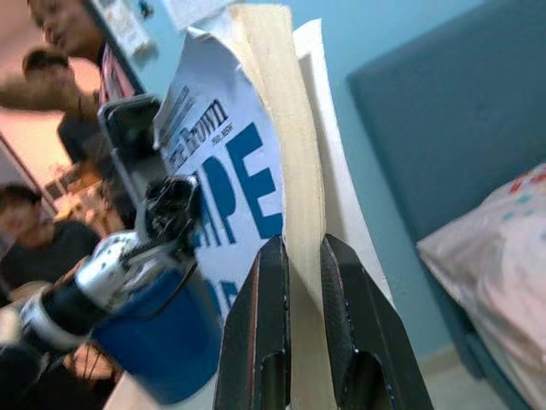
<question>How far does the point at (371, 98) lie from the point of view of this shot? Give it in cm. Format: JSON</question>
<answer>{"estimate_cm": 81.9}</answer>
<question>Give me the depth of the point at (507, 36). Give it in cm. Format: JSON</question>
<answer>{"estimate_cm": 81.8}</answer>
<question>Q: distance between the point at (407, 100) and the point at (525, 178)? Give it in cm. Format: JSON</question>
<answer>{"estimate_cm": 31.4}</answer>
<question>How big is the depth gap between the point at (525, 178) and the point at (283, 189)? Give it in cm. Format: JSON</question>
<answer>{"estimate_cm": 66.6}</answer>
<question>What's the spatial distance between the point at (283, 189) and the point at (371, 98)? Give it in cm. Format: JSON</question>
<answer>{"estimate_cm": 79.3}</answer>
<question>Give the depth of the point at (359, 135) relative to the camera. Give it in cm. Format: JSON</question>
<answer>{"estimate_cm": 85.2}</answer>
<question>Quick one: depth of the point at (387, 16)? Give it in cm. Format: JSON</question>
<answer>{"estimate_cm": 86.1}</answer>
